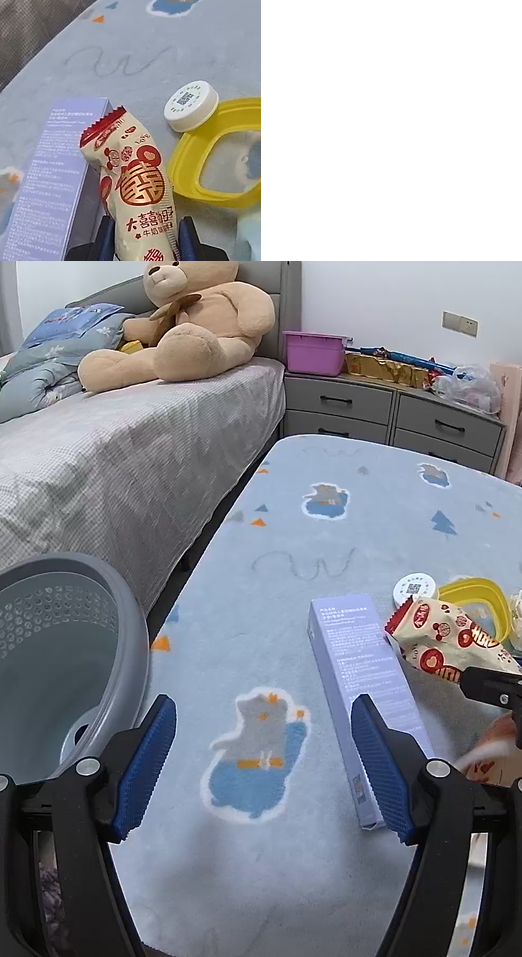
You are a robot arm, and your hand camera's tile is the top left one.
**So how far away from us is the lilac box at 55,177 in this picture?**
0.163 m.

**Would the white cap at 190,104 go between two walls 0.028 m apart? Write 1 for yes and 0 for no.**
0

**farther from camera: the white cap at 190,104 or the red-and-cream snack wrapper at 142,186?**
The white cap.

